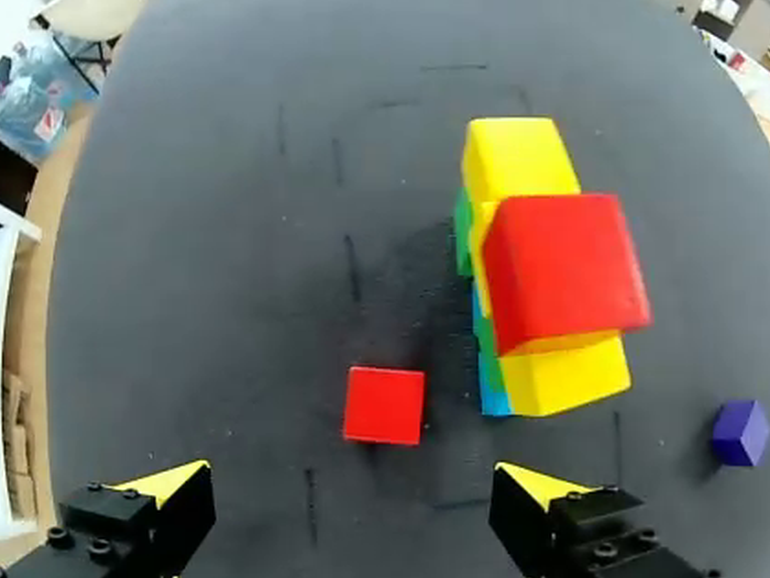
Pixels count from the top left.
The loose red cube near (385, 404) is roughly 1.2 inches across.
